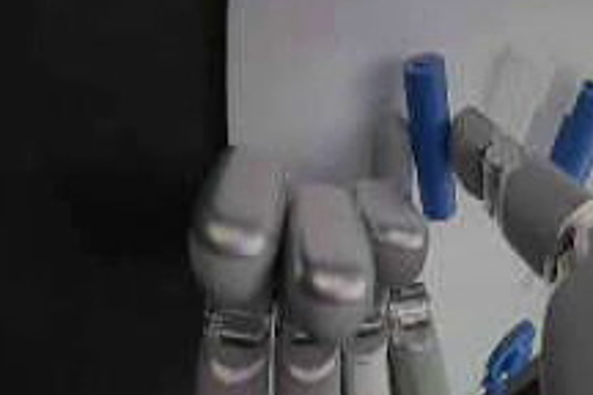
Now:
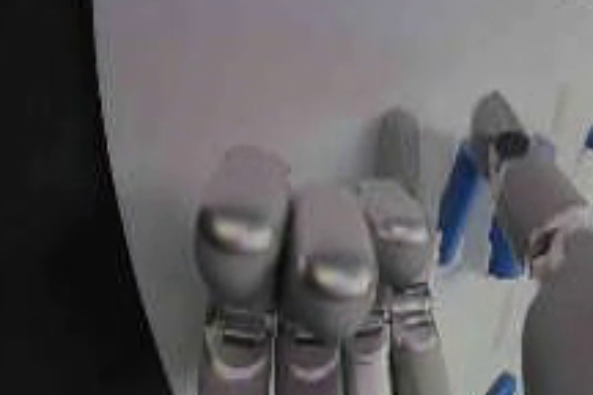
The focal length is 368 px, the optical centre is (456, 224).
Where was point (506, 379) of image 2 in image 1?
[525, 327]
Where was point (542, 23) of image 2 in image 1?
out of view
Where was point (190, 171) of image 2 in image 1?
[298, 25]
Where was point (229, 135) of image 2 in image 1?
[339, 2]
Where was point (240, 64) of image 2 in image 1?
out of view
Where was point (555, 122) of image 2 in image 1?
out of view
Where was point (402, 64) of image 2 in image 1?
out of view
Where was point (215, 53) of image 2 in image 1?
out of view
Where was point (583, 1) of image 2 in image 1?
out of view
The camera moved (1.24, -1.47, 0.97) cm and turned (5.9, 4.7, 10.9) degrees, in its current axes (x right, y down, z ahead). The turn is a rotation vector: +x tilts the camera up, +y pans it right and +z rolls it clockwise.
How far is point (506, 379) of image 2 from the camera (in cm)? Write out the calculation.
Same point in image 1: (525, 327)
Lens distortion: too large to triangulate
Estimated depth ≈ 34.5 cm
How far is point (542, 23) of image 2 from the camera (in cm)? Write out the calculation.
Same point in image 1: out of view, so can't triangulate
Estimated depth ≈ 18.4 cm
